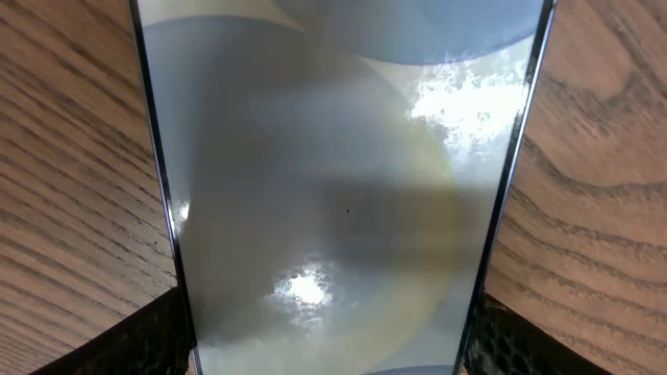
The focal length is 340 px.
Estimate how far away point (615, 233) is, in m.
0.088
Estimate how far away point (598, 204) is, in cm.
8.5
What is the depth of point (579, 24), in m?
0.069
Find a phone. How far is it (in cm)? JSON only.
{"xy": [337, 107], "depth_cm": 6.9}
